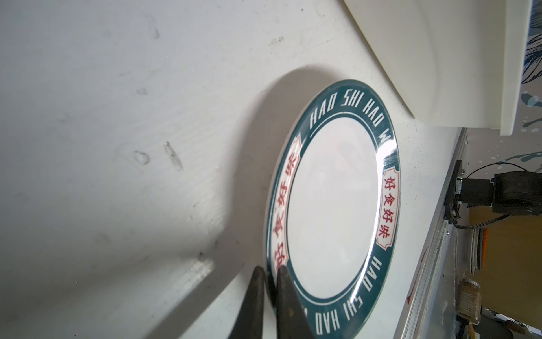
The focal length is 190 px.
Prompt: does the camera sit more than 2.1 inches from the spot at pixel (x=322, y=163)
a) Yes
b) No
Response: a) Yes

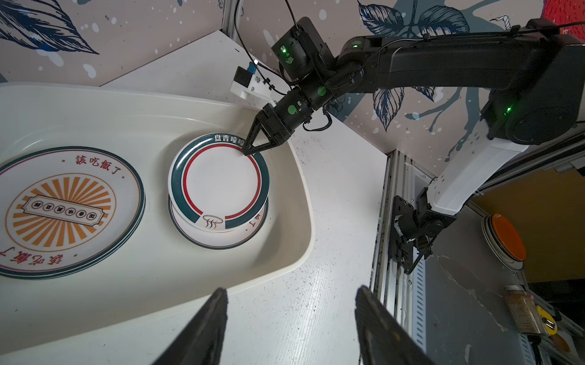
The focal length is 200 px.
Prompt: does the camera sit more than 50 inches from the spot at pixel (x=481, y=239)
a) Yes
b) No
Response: b) No

